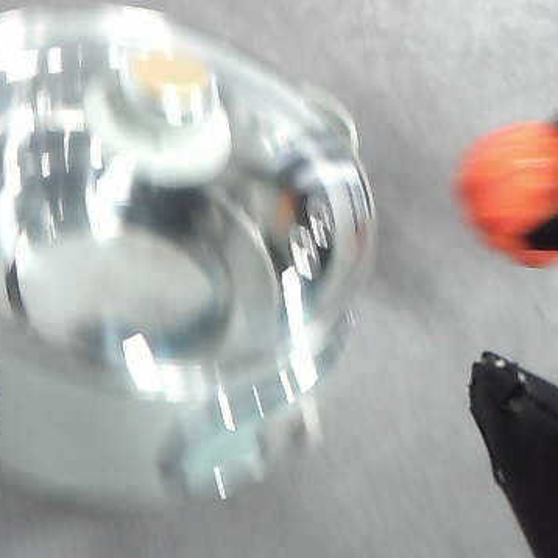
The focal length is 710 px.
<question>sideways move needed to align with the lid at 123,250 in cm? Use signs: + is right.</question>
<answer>-7.9</answer>
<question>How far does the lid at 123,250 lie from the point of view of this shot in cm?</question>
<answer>48.9</answer>
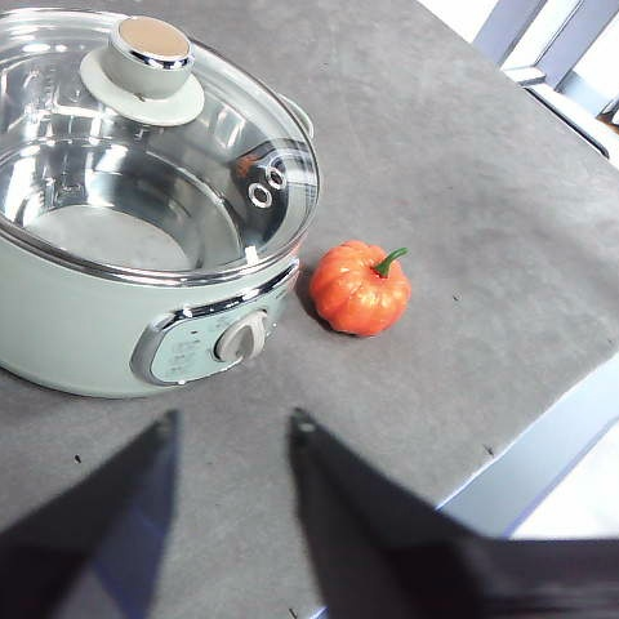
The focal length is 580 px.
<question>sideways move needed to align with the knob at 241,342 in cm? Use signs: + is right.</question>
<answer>0.4</answer>
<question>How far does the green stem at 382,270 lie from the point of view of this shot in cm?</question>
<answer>48.0</answer>
